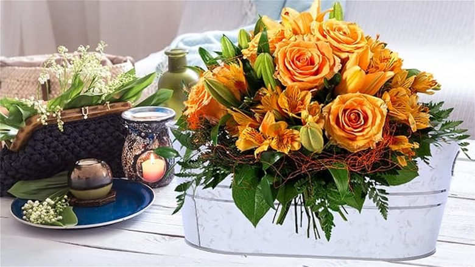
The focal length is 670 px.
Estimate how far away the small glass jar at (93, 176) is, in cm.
111.7
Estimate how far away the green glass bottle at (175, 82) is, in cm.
138.1
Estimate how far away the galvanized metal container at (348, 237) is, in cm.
91.7
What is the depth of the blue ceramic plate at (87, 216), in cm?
111.9
